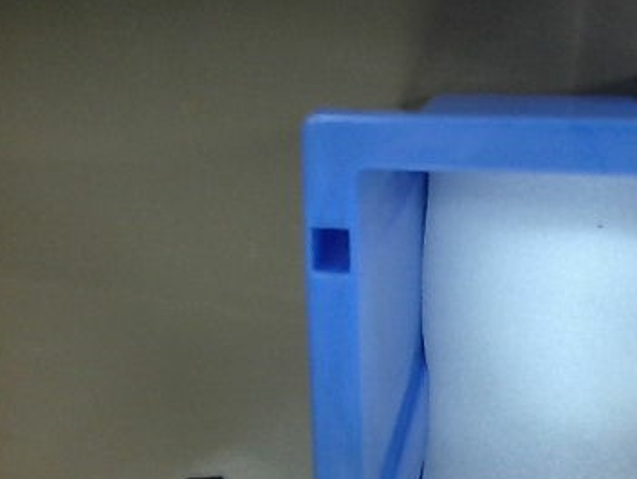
Which is farther from the spot the photo was taken from, the spot at pixel (242, 342) or the spot at pixel (524, 351)? Reply in plain English.

In terms of distance to the camera, between the spot at pixel (242, 342) and the spot at pixel (524, 351) the larger belongs to the spot at pixel (242, 342).

What distance is the spot at pixel (488, 120) from the camera at, in cm? Reply in plain English.

From the viewpoint of this photo, the spot at pixel (488, 120) is 16.0 cm away.

distance camera the spot at pixel (636, 172)
Give it in cm. Reply in plain English.

From the viewpoint of this photo, the spot at pixel (636, 172) is 15.6 cm away.

